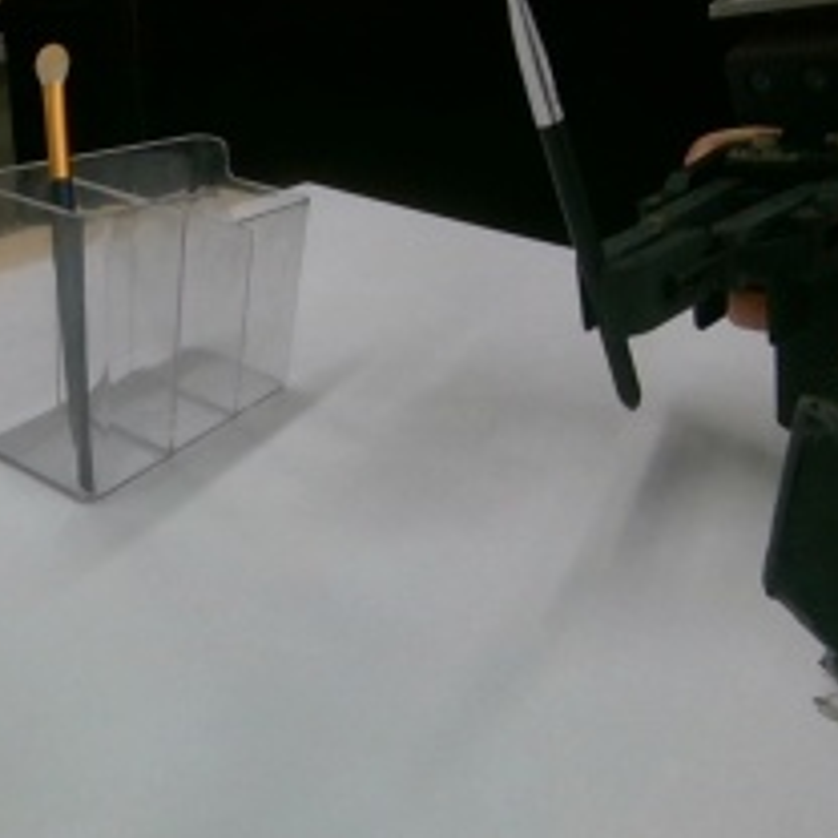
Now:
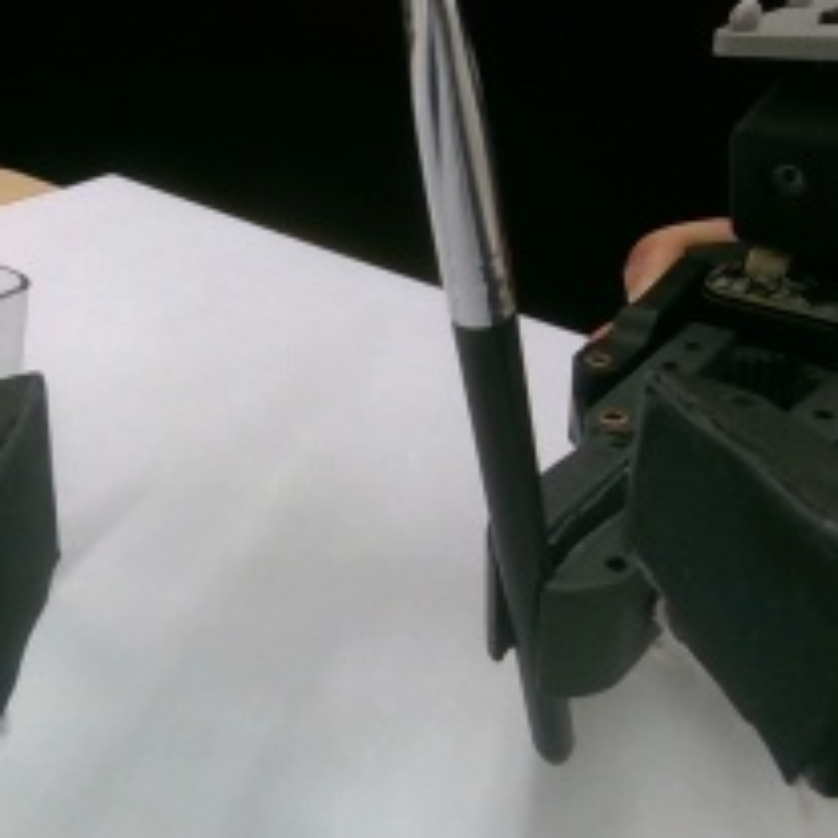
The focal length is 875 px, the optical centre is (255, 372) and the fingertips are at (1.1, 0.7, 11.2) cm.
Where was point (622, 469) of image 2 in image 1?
[655, 232]
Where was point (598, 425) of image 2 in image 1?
[642, 224]
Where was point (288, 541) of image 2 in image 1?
[464, 384]
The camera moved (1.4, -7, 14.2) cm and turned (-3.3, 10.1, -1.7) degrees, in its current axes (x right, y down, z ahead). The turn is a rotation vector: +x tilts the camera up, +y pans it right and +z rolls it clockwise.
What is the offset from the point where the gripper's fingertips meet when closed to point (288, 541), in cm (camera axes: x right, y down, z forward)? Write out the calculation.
Same point in image 1: (464, 384)
Lens distortion: small
Corrected for the turn = (464, 384) rotated by (3.3, -10.1, 1.7) degrees = (306, 338)
Disparity in y = 338 - 541 = -203 px
Pixels from centre = 338 - 372 = -34 px
Depth = (focal length * move down - pixels from centre * move ahead) / disparity = (875 * (-7) - (-34) * 14.2) / (-203) = (-6125 - (-482.8)) / (-203) = -5642.2 / (-203) = 27.8 cm
Right of the camera = (x - centre x) * depth / focal length = (288 - 255) * 27.8 / 875 = 1.0 cm
Down from the camera = (y - centre y) * depth / focal length = (541 - 372) * 27.8 / 875 = 5.4 cm
From the fingertips = (right, down, depth) - fingertips = (1.0, 5.4, 27.8) - (1.1, 0.7, 11.2) = (-0.1, 4.7, 16.6) cm
Between the fingers? no
